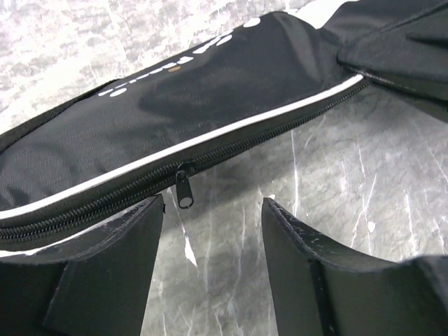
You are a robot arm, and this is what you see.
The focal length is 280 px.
- If you nudge a selection box from the white piping near (348, 83) to the zipper near (176, 173) on this image using arrow keys, do you press left or right?
= left
- If a detector's box for the white piping near (348, 83) landed squarely on the zipper near (176, 173), is the box displaced to the right or left of where it belongs?
= left
- If the robot must leave behind whichever item appears nearer the top of the photo, which of the white piping near (348, 83) or the zipper near (176, 173) does it take?
= the zipper
